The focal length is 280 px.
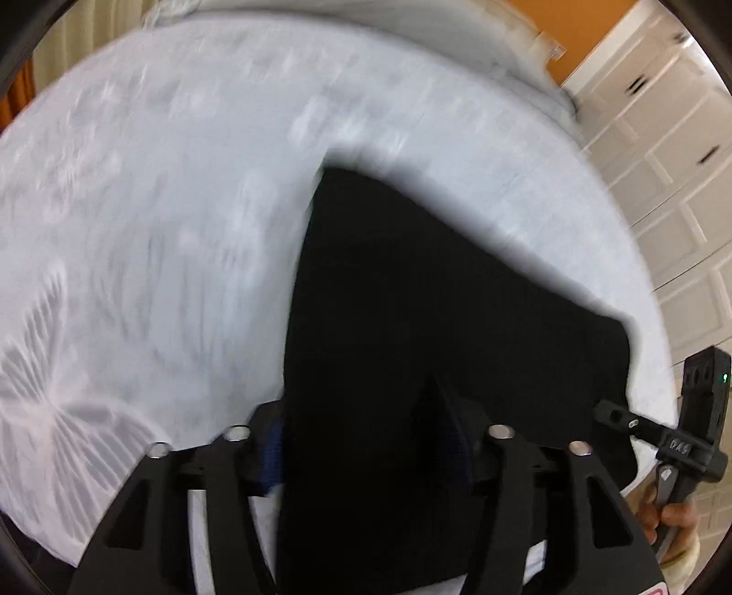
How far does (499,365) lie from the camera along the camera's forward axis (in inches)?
6.25

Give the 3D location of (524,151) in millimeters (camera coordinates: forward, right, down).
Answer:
(432, 308, -307)

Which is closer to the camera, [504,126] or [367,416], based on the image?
[367,416]

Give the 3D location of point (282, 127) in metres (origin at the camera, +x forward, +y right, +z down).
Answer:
(0.213, -0.077, -0.165)

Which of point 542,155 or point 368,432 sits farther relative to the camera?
point 542,155

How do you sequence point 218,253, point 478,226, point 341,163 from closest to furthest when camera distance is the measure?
point 218,253 < point 341,163 < point 478,226

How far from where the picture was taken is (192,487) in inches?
2.40

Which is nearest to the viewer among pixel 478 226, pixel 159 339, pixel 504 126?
pixel 159 339

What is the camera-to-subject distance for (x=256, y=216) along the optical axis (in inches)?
6.54

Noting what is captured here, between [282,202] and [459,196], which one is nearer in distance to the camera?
[282,202]

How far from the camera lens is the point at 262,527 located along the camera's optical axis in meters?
0.095

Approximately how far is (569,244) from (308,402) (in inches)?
15.85

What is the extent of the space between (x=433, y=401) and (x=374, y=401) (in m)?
0.027

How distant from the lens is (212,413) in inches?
4.52

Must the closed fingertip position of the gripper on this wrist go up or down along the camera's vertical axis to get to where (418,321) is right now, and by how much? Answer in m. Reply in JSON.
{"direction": "up", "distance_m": 0.028}

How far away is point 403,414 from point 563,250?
0.330 meters

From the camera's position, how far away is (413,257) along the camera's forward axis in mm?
174

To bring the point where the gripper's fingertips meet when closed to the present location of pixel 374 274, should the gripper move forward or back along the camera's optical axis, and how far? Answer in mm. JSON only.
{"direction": "forward", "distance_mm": 28}

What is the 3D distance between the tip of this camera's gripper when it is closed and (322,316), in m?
0.039

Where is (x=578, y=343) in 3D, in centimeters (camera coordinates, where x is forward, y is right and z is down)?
(20.1, 19.0, 3.2)

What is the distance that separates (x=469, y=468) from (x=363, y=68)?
1.727 feet

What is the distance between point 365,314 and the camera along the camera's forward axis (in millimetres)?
146

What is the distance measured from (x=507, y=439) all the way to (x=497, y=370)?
92mm

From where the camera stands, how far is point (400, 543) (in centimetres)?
9.7

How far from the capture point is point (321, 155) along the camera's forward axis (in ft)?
0.694

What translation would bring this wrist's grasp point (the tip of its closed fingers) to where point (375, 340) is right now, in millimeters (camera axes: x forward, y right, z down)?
(11, 5, -18)

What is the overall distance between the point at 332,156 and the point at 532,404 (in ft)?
0.797
